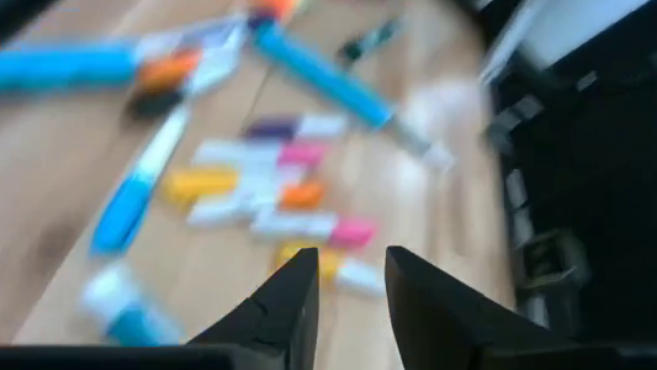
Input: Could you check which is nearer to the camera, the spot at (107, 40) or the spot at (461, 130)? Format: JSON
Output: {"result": "spot at (107, 40)"}
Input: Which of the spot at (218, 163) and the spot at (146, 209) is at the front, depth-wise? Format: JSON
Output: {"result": "spot at (146, 209)"}
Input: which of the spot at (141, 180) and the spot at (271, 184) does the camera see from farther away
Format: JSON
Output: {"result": "spot at (271, 184)"}
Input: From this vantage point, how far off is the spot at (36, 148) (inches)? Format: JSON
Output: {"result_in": 6.6}
